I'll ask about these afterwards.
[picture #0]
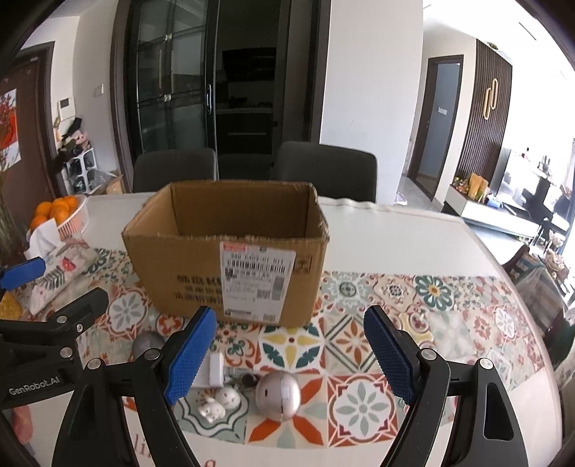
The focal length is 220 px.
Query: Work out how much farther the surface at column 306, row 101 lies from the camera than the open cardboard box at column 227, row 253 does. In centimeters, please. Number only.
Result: 114.6
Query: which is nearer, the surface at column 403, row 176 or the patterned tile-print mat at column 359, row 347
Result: patterned tile-print mat at column 359, row 347
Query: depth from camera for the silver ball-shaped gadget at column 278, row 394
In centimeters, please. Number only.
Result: 19.7
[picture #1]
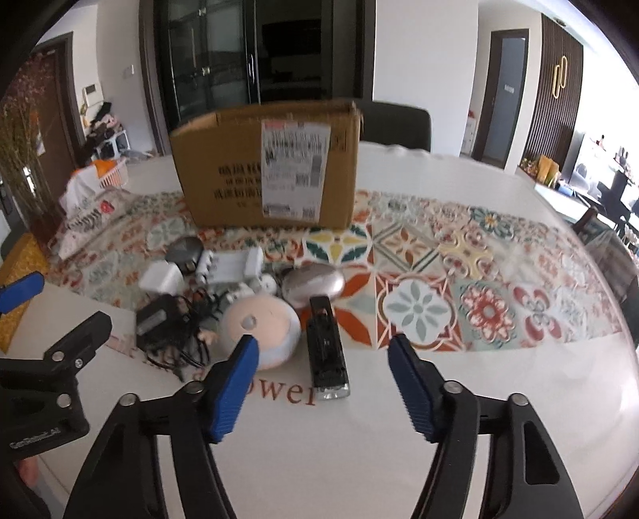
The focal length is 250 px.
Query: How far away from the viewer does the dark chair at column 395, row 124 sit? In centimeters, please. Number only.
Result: 70.4
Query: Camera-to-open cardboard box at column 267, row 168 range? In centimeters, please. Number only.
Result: 26.9
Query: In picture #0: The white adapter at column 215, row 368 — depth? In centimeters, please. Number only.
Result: 22.7
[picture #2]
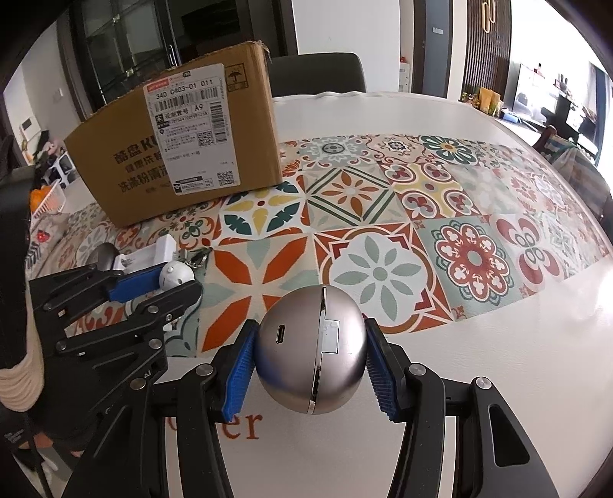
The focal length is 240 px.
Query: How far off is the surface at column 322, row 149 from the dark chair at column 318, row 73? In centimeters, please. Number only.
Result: 53.4
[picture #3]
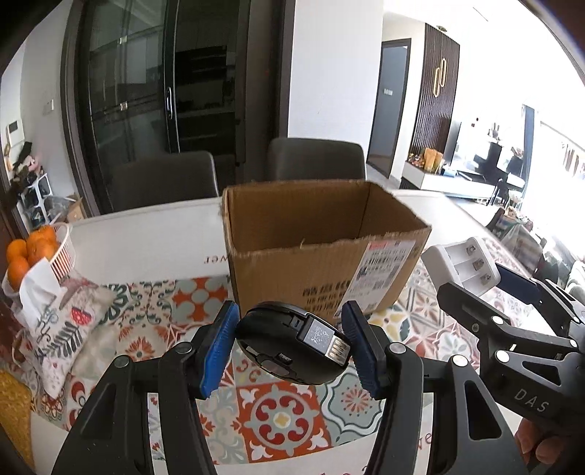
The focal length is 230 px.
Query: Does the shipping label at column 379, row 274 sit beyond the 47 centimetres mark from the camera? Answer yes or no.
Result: No
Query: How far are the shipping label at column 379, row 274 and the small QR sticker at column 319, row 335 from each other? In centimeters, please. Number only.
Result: 19.1
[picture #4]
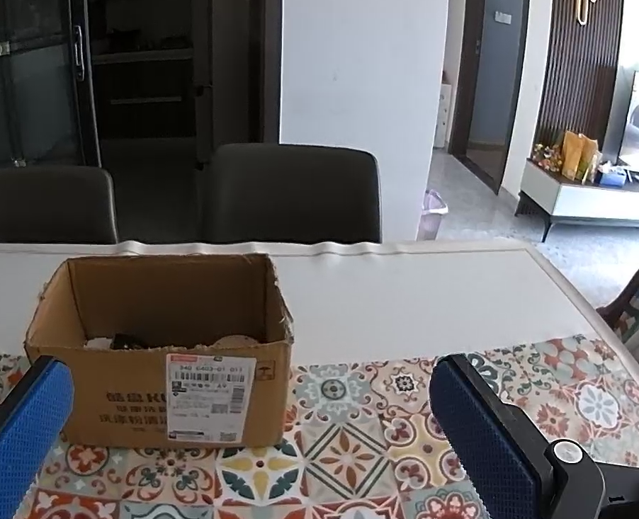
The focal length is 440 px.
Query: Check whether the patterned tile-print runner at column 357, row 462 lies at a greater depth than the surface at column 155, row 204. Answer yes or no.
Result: No
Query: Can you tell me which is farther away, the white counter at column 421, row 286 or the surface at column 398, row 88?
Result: surface at column 398, row 88
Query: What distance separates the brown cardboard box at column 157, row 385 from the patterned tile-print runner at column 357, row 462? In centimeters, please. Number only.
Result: 22.8
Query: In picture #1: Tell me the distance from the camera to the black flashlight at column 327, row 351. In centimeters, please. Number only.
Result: 18.6
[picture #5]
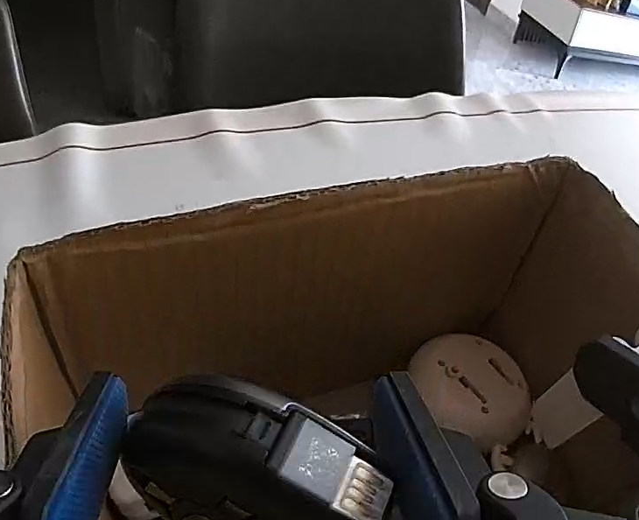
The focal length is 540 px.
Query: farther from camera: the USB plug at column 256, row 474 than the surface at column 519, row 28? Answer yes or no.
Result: No
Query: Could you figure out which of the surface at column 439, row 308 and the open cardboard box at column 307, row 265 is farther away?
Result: surface at column 439, row 308
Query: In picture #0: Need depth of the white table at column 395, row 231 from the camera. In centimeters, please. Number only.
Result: 53.2
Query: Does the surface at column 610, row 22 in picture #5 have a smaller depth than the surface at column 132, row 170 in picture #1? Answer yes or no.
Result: No
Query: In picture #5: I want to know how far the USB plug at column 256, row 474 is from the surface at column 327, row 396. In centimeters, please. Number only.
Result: 21.0
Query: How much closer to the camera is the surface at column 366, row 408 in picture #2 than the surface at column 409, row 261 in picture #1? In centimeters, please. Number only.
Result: 17.4
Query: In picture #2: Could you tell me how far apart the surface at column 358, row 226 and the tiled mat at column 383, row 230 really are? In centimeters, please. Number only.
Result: 2.2
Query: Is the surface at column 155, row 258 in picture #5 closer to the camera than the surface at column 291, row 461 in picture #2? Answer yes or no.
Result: No
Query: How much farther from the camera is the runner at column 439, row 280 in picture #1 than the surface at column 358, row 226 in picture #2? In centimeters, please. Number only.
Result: 6.8
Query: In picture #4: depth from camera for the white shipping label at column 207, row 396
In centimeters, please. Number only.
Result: 37.3
